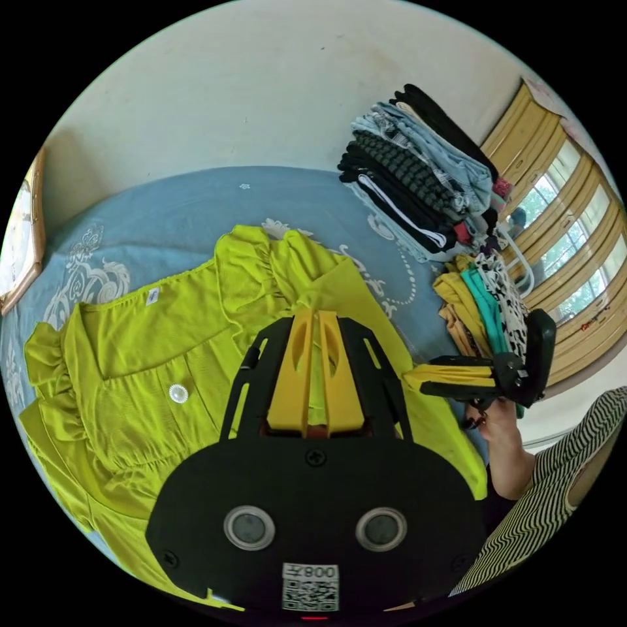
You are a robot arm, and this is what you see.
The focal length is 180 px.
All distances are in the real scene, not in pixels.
From point (215, 198), how far is point (388, 169)? Answer in a sentence.
They're about 0.423 meters apart.
From point (300, 160), how far is point (170, 357)? Answer in a sentence.
They're about 0.618 meters apart.
From point (183, 243), how far is point (234, 249)? Answer in a sentence.
They're about 0.096 meters apart.
So how far away from us is point (407, 224) in this picture? Tell me briefly.
0.419 meters or so.
